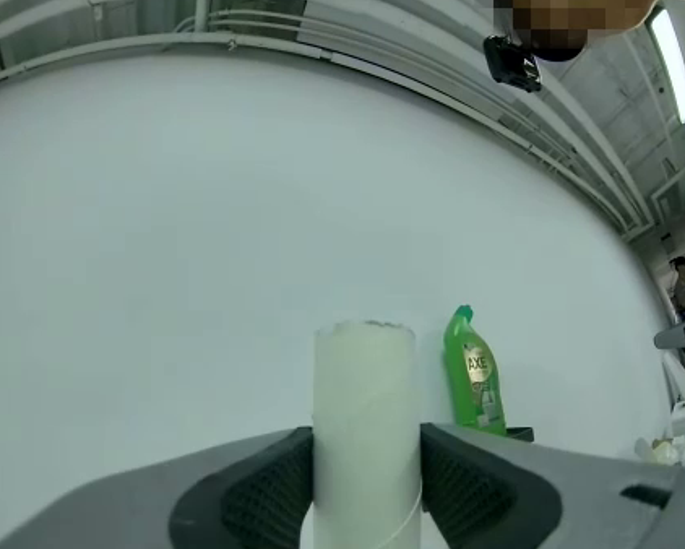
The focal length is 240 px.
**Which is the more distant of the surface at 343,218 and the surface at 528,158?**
The surface at 528,158

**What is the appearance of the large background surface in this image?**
Plain and white

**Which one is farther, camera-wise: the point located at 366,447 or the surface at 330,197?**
The surface at 330,197

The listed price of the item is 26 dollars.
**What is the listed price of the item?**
26 dollars

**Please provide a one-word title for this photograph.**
Grasping

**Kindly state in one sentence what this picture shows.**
A gripper with dark pads holds a pale cylindrical roll, with a green bottle labelled AXE nearby against a plain white background.

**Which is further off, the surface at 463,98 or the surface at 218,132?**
The surface at 463,98

